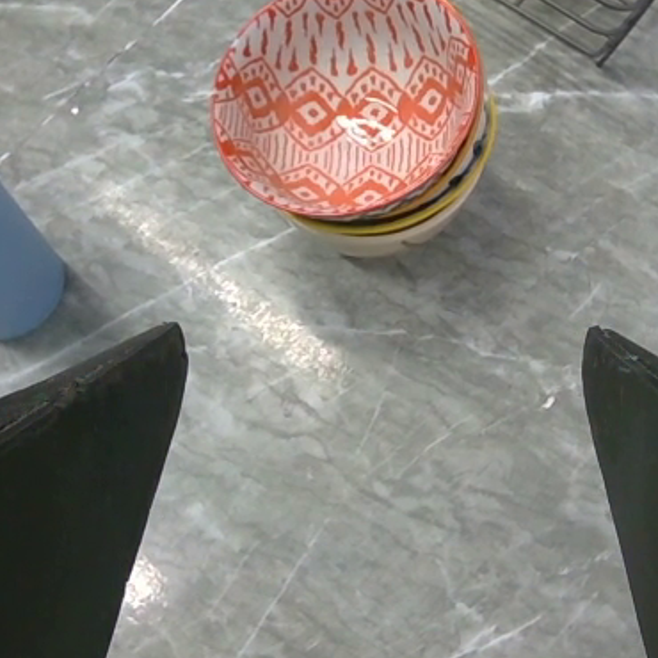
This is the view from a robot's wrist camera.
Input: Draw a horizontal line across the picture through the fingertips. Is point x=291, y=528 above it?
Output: no
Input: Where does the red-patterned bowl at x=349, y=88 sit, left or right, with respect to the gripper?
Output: left
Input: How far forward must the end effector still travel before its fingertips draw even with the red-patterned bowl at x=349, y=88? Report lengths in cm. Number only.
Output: 20.5
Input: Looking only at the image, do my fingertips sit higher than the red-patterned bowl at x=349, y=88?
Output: no
